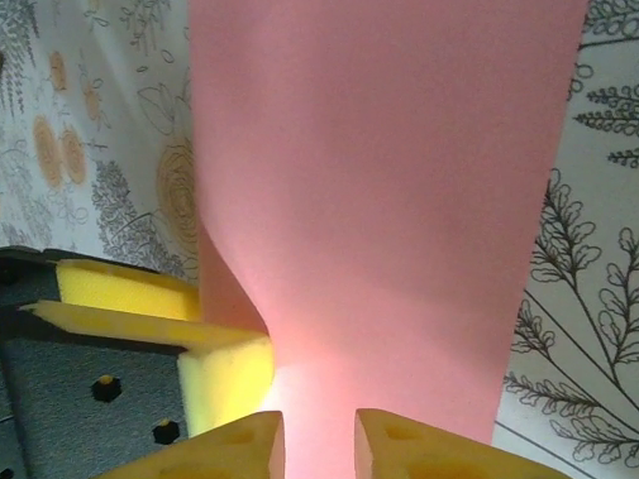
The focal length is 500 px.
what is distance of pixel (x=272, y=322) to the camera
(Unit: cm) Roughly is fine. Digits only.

14

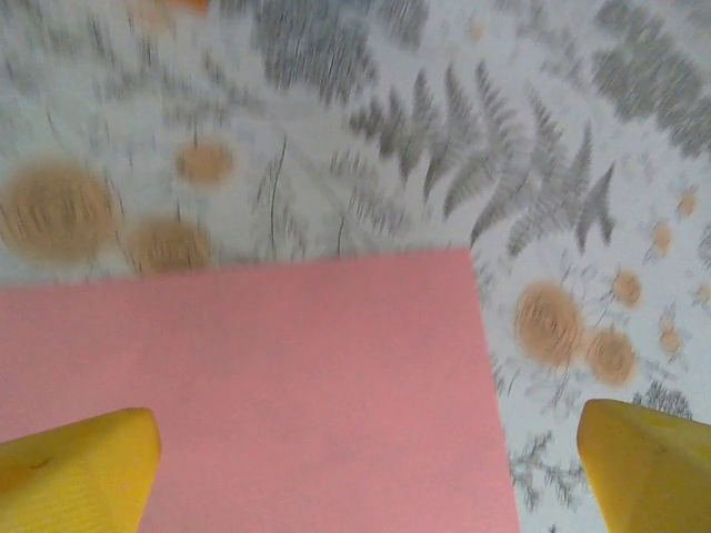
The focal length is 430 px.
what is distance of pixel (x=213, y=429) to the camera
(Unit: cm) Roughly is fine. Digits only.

16

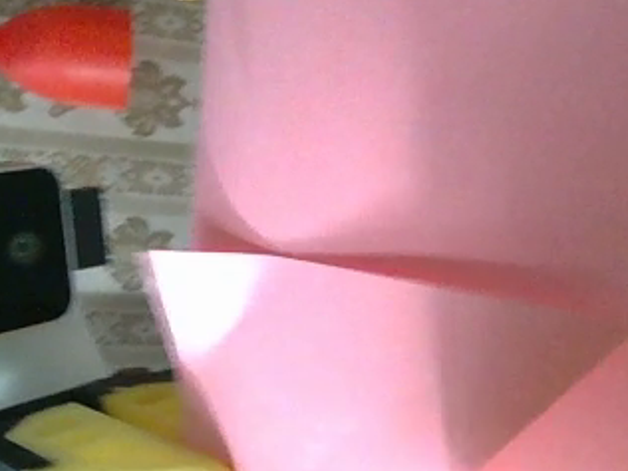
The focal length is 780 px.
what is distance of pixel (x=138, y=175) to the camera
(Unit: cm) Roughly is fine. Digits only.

72

